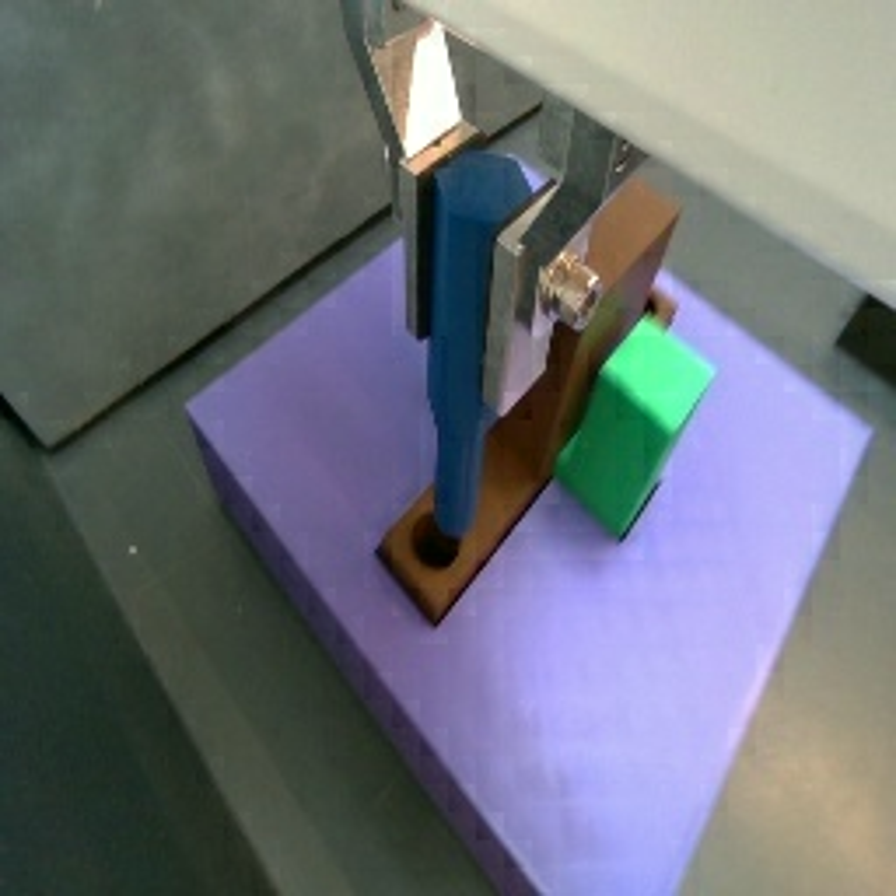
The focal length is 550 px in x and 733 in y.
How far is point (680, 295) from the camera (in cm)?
29.8
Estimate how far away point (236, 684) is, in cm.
24.0
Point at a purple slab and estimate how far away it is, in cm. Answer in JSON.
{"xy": [579, 715], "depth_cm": 19.2}
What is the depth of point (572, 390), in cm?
19.8
